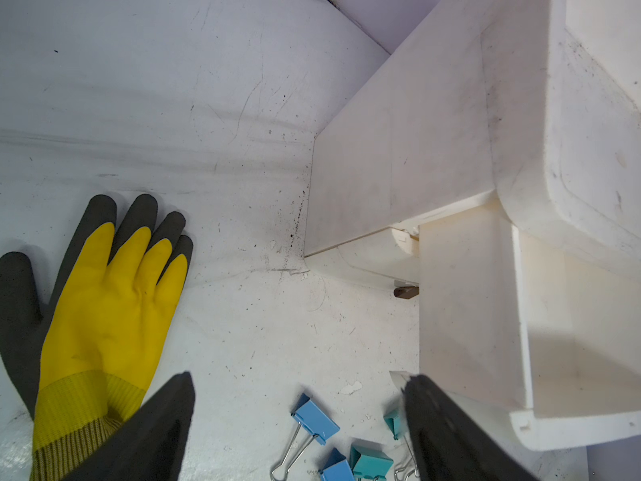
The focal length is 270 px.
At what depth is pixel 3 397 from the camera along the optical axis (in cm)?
19.2

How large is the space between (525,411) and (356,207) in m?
0.18

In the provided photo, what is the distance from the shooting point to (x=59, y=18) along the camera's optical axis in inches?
10.20

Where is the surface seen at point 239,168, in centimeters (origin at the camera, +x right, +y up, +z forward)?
(-10.1, 8.2, 32.5)

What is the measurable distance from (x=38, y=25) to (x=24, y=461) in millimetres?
366

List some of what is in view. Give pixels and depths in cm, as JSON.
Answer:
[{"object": "yellow glove", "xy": [104, 312], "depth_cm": 21.4}]

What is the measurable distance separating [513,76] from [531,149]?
1.79 inches

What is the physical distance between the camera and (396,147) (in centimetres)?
22.8

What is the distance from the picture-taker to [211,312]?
0.914 ft

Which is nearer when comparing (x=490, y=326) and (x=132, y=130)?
(x=490, y=326)

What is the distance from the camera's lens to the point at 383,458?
327 mm

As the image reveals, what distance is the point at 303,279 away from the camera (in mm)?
339

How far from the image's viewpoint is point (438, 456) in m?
0.08

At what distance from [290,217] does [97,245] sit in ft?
0.66

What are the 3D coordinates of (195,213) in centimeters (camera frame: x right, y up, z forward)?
(-13.9, 2.8, 29.0)

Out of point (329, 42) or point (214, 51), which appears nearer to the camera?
point (214, 51)

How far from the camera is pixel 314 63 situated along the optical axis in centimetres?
42.2

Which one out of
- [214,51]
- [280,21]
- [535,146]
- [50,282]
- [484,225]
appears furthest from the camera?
[280,21]
